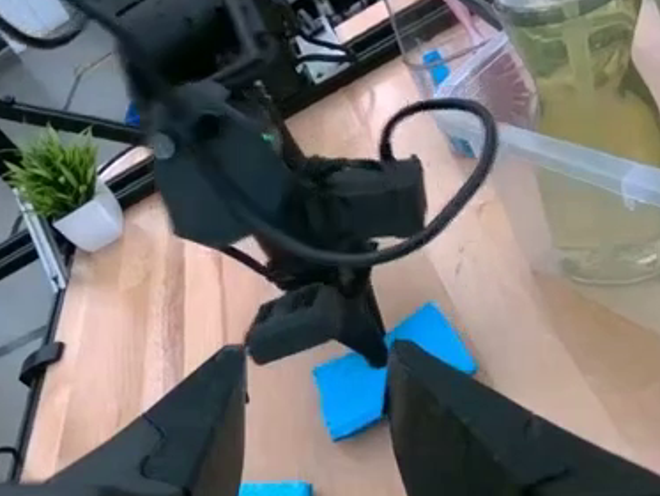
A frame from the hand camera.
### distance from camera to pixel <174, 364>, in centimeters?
51.2 centimeters

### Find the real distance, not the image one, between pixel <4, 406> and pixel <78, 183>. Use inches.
69.6 inches

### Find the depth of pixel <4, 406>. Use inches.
78.6 inches

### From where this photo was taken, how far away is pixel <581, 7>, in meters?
0.267 meters

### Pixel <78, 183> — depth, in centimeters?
65.3 centimeters

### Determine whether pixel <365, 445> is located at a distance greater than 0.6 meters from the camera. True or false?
False

